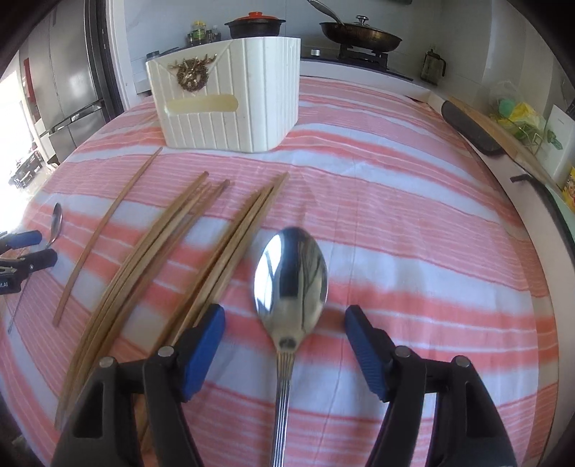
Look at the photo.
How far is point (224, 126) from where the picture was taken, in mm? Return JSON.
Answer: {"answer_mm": 196}
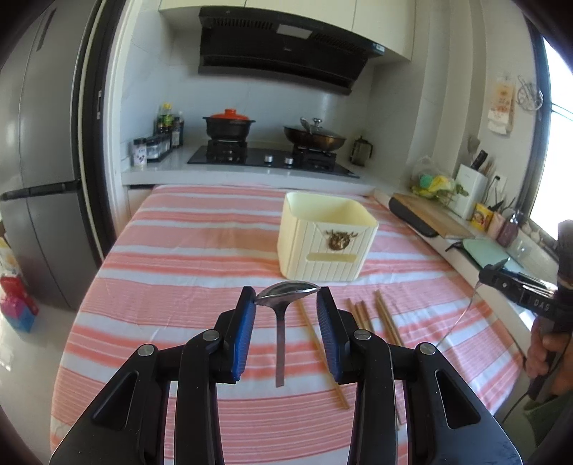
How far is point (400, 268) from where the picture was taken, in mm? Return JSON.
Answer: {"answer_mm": 479}
